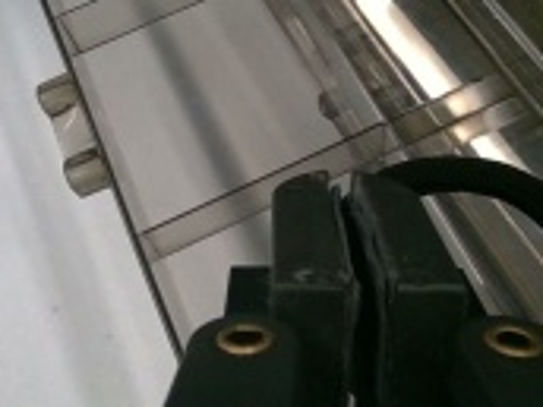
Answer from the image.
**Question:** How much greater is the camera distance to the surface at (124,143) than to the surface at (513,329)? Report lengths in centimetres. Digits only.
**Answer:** 19.8

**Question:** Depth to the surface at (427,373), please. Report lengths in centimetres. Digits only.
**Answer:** 7.4

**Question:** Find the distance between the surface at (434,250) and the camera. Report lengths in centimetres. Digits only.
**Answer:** 7.9

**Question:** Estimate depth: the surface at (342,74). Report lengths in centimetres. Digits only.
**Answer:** 24.7

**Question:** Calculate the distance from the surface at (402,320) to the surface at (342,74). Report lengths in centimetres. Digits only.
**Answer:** 18.5

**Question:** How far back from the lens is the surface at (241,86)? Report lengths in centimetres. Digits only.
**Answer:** 27.9

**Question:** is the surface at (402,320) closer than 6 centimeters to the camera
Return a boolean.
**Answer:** False

